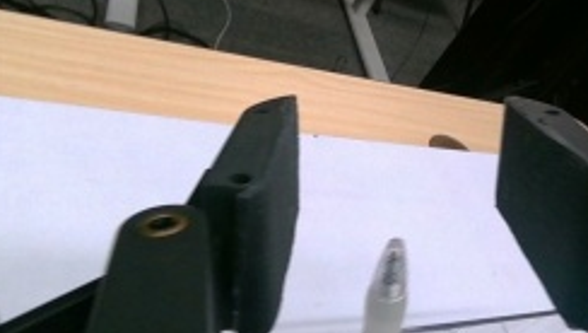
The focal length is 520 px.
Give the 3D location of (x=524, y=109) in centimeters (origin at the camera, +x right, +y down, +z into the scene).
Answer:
(4.6, -1.1, 10.0)

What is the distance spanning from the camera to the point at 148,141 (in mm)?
311

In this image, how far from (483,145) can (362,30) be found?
1326 millimetres

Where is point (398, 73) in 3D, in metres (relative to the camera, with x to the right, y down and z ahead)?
(0.347, -0.305, 1.678)

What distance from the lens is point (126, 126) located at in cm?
31.2

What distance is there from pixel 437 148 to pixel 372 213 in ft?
0.446

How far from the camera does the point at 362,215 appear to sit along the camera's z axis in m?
0.334

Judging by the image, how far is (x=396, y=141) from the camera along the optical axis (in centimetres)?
42.6

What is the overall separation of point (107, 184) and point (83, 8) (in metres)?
1.204

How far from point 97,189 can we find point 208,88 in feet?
0.425

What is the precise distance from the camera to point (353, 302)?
28.9cm

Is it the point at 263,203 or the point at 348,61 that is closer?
the point at 263,203

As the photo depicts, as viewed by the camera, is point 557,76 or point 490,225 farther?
point 557,76

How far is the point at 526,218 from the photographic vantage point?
0.327 ft

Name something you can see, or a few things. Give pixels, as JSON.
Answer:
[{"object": "pen", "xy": [384, 322]}]

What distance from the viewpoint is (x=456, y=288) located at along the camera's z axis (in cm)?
32.2

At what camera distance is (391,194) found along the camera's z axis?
13.99 inches

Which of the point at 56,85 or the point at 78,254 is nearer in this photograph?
the point at 78,254
